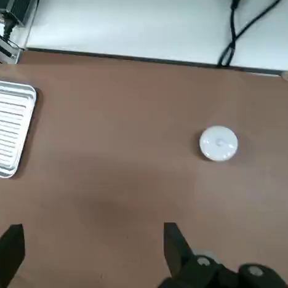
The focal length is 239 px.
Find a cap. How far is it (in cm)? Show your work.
Location: (218, 143)
Endpoints: (218, 125), (218, 161)
Span in pixels = 161 - 125 = 36 px
True span: about 5.2 cm
Distance from the camera = focal length * true span / span in pixels = 239 * 5.2 / 36 = 34.5 cm
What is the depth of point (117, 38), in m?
0.466
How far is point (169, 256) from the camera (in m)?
0.125
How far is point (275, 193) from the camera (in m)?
0.348
